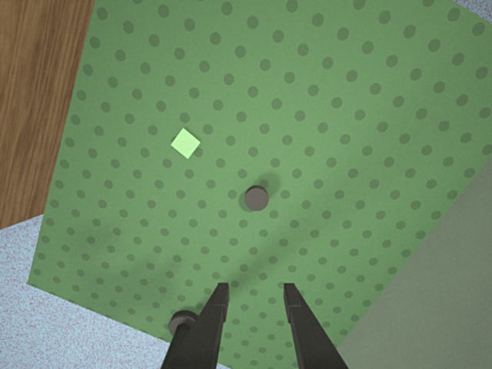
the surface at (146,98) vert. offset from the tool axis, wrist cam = 20 centimeters up
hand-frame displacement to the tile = 16 centimeters left, 11 centimeters up, 31 centimeters forward
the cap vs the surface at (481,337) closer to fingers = the cap
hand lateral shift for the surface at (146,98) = 24 centimeters left
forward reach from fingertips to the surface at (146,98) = 31 centimeters
